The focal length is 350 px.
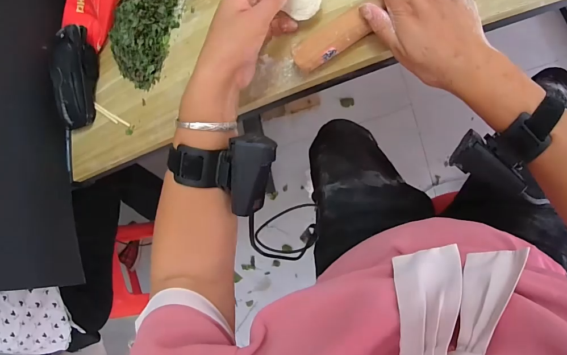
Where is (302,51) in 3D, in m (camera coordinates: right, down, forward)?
(0.017, -0.119, 0.317)

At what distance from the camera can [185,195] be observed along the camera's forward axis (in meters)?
0.316

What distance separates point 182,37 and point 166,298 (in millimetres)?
326

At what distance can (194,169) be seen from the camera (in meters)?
0.308

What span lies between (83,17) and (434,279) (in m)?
0.669

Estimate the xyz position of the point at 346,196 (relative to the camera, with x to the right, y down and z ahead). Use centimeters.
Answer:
(9.6, 3.0, 53.8)

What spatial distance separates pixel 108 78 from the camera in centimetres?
50.5

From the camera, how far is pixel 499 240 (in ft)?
1.102

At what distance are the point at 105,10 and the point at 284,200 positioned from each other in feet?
2.702

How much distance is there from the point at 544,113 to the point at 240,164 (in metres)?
0.261

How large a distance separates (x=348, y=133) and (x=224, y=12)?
472 mm

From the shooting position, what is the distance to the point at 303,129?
111.0cm

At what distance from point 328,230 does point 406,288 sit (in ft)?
0.924

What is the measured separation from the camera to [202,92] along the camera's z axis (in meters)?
0.298

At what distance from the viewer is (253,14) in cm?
29.1

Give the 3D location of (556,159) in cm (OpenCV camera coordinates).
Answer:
(21.3, -0.6, 21.4)

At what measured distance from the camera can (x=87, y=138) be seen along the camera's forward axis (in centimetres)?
52.2

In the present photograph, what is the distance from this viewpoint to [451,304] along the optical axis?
20.5cm
